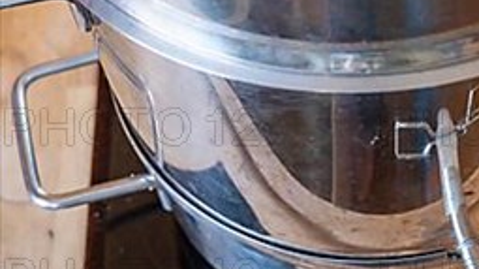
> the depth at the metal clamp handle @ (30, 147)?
Roughly 988 millimetres.
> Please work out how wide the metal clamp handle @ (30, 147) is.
Roughly 79 millimetres.
